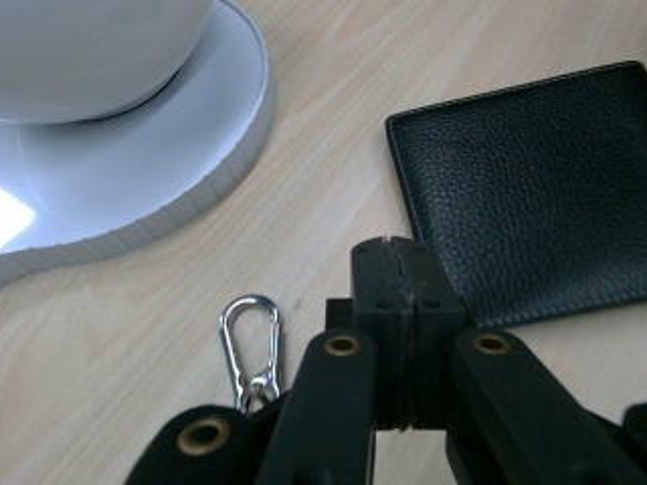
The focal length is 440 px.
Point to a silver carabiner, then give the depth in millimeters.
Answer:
(251, 350), 157 millimeters

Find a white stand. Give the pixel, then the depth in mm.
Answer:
(128,182), 184 mm

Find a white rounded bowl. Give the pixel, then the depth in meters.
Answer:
(55,51), 0.141 meters

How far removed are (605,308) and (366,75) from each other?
150mm

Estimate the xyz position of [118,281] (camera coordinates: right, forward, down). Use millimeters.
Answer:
(-80, 177, 15)

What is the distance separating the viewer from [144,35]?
15.5 centimetres

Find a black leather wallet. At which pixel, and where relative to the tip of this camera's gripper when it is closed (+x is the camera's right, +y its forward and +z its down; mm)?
(573, 190), offset (74, 42, -27)

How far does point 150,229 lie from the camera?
179 mm

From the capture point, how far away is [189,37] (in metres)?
0.178

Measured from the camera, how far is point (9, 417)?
0.156 m

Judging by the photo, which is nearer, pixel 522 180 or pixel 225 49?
pixel 522 180

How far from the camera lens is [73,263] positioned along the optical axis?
0.181 m

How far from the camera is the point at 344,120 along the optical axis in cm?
20.5

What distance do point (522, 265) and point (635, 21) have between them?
174mm

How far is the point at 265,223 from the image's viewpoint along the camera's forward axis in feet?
0.598

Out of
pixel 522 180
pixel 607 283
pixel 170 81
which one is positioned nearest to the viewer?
pixel 607 283

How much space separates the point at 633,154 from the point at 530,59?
0.267 feet

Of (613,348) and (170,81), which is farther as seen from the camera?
(170,81)

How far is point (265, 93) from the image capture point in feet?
0.662

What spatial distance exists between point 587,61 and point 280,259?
180 millimetres

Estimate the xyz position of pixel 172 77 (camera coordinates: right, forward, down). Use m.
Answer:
(-0.070, 0.211, -0.077)
